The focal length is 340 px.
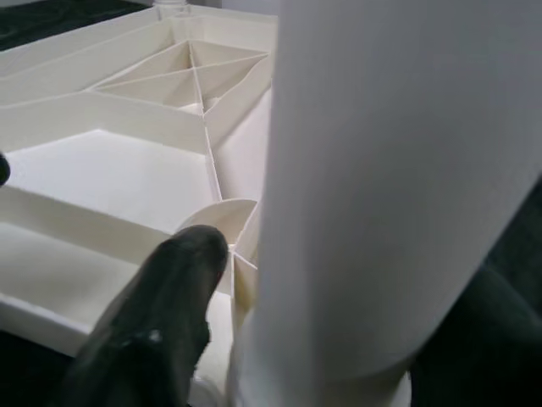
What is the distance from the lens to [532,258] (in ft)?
0.60

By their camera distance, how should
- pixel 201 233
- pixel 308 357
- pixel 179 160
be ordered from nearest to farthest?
pixel 308 357 < pixel 201 233 < pixel 179 160

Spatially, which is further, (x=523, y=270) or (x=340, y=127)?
(x=523, y=270)

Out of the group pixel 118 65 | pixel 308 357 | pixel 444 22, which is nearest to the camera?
pixel 444 22

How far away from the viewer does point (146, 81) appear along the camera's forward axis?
0.30 meters

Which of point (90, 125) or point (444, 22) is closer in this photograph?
point (444, 22)

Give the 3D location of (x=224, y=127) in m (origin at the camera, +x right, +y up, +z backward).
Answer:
(-0.038, 0.057, -0.276)

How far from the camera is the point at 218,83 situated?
1.118 feet

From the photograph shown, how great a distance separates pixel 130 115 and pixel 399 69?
24.9cm

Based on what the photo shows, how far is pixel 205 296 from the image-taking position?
0.07 meters

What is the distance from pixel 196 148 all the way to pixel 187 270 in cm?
19.3

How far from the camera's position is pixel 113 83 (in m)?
0.30

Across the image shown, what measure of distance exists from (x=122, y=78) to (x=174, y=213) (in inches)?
7.66

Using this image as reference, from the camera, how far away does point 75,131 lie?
10.07 inches

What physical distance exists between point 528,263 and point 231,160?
0.618ft

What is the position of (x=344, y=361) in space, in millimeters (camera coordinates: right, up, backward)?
(13, -29, -60)

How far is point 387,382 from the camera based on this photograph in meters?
0.06

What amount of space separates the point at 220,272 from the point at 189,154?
6.89 inches

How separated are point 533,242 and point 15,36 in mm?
546

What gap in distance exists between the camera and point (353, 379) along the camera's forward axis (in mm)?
63

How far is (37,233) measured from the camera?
6.95 inches

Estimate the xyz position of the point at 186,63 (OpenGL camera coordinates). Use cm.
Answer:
(-9.4, 15.1, -37.9)
